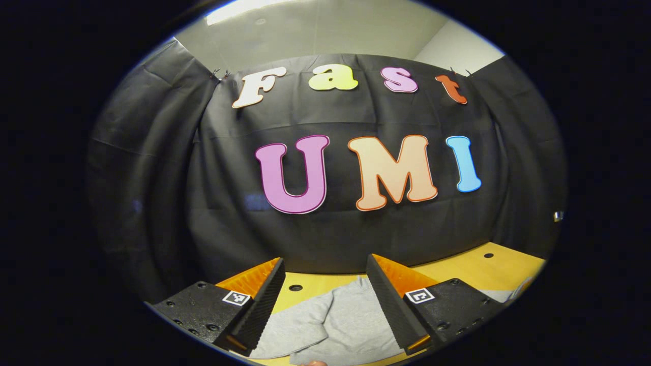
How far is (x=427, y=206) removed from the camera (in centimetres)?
53.6

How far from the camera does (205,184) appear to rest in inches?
24.96

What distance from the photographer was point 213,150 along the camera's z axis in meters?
0.65

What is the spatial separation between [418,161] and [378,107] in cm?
32.7

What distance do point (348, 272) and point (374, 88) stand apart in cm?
96.1

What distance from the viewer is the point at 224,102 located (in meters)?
0.70

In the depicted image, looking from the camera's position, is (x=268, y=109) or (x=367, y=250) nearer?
(x=367, y=250)

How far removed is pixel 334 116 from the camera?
0.63m

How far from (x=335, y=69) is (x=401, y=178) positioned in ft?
2.41

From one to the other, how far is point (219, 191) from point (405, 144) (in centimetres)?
83.9

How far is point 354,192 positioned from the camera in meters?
0.59

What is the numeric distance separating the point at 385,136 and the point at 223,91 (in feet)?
3.35

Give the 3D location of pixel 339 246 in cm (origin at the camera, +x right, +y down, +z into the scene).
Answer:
(5.5, 26.9, 58.9)

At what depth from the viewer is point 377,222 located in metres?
0.58

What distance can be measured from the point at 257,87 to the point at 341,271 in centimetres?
113.5

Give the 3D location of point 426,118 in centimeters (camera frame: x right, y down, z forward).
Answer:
(47.3, -35.3, 59.5)

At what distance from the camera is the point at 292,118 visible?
2.139ft

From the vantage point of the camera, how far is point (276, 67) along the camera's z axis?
2.402 feet

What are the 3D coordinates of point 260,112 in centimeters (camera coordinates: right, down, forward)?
(-31.6, -40.0, 67.3)
